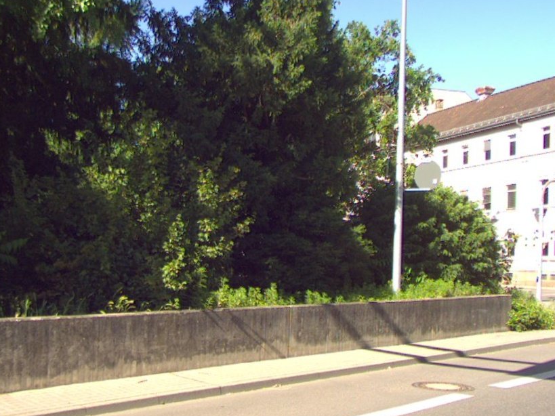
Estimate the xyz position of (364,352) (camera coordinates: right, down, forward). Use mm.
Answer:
(1433, 2338, 11615)

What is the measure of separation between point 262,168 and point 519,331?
7.62 metres

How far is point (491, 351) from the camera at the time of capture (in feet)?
43.2

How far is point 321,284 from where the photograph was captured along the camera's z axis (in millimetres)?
13628

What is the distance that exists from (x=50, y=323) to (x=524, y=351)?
9.46 m

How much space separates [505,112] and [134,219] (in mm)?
51894

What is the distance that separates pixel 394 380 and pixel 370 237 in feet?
17.3

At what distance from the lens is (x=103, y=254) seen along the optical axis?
9177mm

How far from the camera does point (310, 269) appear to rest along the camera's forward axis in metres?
13.4

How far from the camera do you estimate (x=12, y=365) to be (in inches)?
274

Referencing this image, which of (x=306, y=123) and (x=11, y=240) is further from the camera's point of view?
(x=306, y=123)

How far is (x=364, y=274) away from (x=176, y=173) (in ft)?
17.4

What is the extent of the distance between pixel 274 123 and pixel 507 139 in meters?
47.7

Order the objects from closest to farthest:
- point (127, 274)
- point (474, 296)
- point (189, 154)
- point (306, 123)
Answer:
point (127, 274)
point (189, 154)
point (306, 123)
point (474, 296)

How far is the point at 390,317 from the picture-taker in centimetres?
1301

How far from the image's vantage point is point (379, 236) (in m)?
16.6

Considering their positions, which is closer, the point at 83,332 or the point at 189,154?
the point at 83,332

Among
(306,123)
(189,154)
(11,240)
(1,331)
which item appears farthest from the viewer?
(306,123)

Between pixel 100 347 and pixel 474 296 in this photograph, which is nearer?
pixel 100 347

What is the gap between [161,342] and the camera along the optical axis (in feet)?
28.4

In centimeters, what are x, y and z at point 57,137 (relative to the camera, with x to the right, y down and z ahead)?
(-451, -143, 1345)

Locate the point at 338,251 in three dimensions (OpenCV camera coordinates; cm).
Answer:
(117, 84, 1386)

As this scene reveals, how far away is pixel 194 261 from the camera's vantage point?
10.5 metres
